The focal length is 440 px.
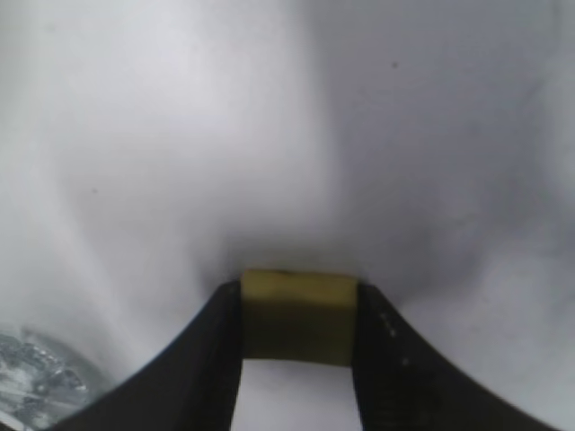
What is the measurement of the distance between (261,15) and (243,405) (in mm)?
122

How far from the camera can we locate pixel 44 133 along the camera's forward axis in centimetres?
11.1

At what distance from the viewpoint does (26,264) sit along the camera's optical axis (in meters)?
0.129

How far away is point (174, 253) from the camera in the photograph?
12.5 cm

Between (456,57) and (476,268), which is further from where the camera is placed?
(476,268)

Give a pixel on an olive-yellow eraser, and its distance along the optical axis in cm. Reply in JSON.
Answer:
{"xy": [299, 317], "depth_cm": 11.7}

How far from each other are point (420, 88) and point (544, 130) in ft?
0.101

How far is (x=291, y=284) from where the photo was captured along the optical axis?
0.391 feet

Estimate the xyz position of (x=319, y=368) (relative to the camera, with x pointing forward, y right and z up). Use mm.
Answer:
(141, 10, -54)

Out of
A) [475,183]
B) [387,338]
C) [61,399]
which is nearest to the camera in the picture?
[387,338]

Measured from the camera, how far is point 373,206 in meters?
0.115

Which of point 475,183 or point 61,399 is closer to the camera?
point 475,183

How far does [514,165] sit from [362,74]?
44 millimetres

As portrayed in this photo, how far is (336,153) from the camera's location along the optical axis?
0.357ft

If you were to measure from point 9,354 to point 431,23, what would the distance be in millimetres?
157

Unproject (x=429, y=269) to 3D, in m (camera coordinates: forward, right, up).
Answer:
(0.122, 0.039, -0.020)

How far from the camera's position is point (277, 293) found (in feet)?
0.385

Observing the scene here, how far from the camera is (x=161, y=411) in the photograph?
65 millimetres
